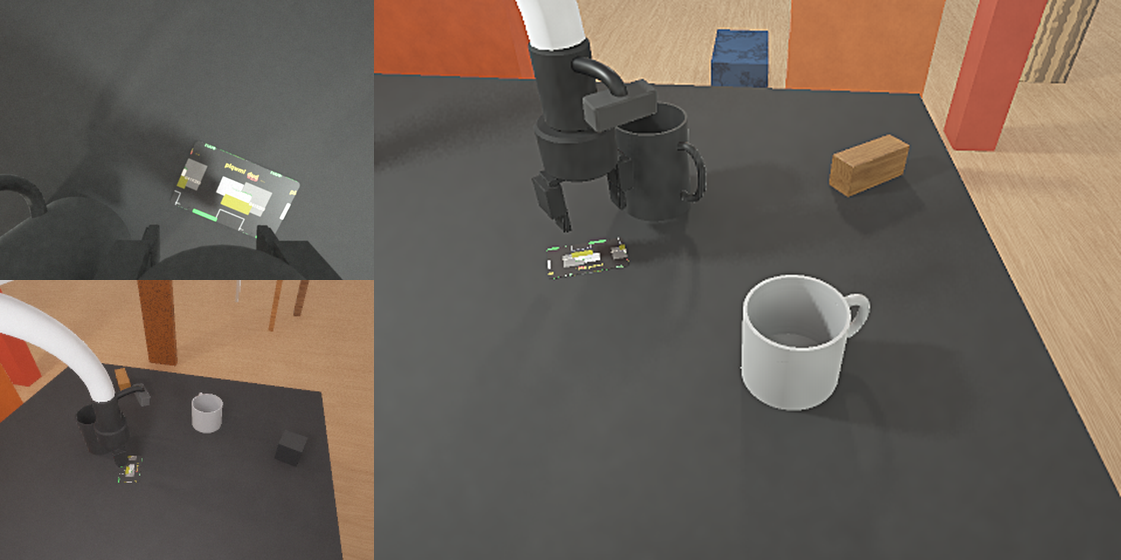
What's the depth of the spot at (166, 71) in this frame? 179mm
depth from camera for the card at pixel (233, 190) 189mm
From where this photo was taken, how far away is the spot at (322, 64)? 174mm
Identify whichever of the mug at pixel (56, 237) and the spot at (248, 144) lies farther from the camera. The spot at (248, 144)
